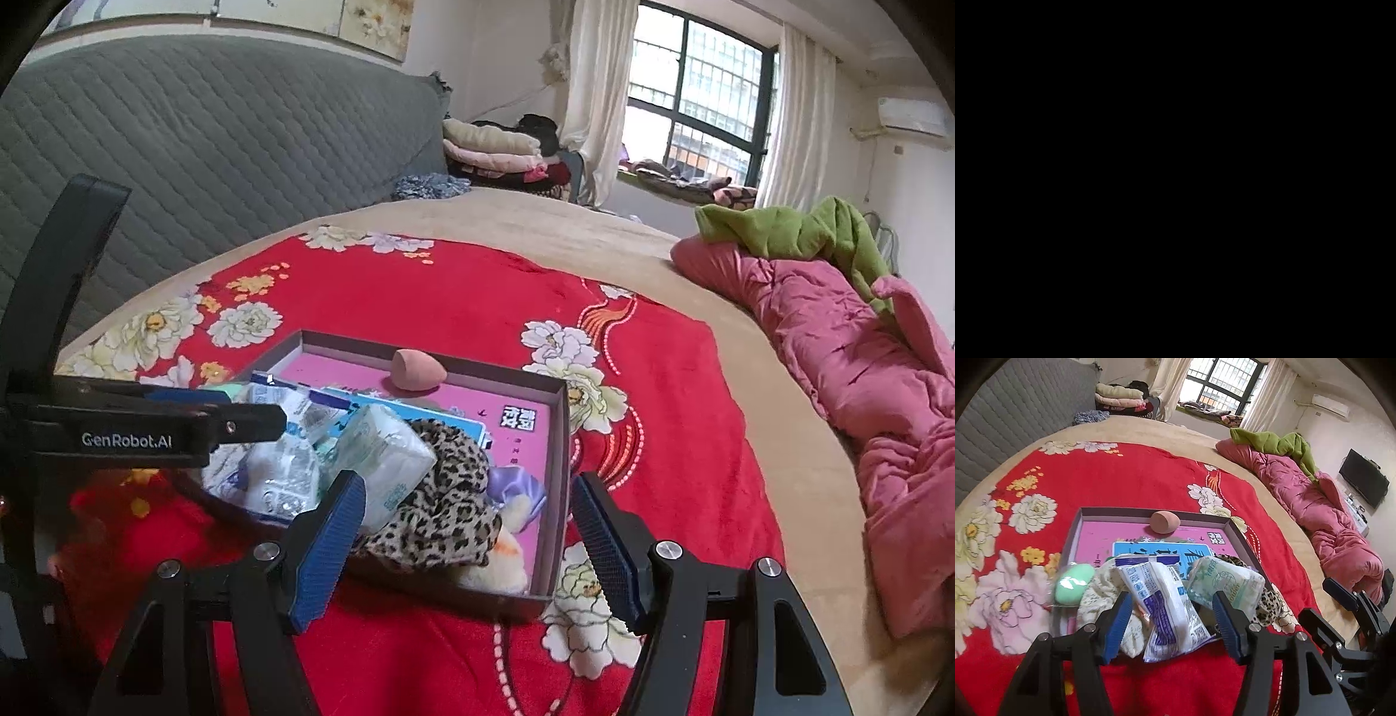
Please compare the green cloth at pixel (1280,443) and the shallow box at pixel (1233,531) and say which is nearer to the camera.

shallow box

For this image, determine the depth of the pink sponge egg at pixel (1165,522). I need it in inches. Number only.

10.7

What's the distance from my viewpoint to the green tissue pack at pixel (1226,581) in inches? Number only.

6.5

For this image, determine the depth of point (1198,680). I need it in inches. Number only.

6.2

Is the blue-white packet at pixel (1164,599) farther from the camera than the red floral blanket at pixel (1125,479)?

no

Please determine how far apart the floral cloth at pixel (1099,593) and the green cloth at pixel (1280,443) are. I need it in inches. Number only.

46.7

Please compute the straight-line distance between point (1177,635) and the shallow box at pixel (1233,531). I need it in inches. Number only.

10.2

